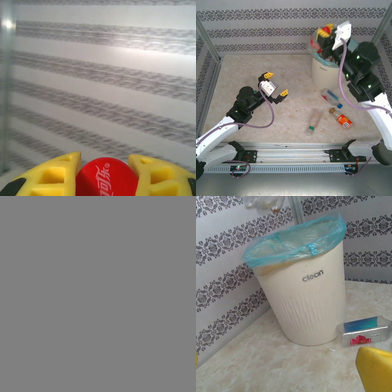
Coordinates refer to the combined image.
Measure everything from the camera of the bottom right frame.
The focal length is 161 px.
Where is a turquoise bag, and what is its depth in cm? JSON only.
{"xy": [298, 241], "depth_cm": 52.7}
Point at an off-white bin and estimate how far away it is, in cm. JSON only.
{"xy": [310, 302], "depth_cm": 39.2}
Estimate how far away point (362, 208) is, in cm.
59.7
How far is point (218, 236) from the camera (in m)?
0.56
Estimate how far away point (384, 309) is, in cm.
51.0
